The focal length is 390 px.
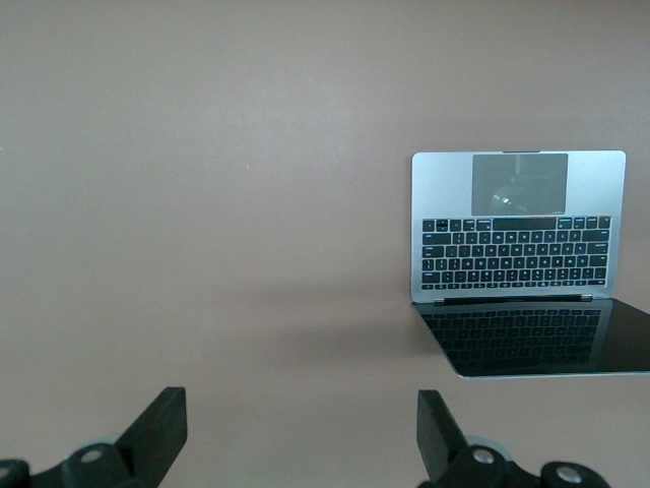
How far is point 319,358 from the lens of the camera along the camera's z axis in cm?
57.6

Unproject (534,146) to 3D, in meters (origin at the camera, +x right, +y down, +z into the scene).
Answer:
(0.288, -0.142, 0.545)

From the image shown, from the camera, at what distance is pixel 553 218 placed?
554 mm

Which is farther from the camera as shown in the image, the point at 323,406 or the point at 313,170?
the point at 323,406

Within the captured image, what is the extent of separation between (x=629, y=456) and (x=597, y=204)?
40.1 centimetres

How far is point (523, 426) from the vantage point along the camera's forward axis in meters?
0.60

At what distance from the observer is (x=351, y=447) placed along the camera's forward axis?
595 mm

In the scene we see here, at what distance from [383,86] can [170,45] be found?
28.6 centimetres

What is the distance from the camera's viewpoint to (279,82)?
1.716 ft

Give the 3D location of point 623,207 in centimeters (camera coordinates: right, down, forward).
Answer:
(42.4, -5.8, 56.0)

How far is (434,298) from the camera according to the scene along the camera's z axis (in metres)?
0.56

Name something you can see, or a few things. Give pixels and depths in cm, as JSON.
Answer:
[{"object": "laptop", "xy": [519, 244], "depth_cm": 55.7}]

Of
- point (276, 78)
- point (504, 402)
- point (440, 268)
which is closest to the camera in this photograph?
point (276, 78)

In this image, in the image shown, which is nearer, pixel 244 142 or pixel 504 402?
pixel 244 142

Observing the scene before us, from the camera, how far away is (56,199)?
0.53 meters

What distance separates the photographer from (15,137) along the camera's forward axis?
0.52m

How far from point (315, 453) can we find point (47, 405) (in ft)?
1.32

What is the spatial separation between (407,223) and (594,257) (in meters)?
0.28
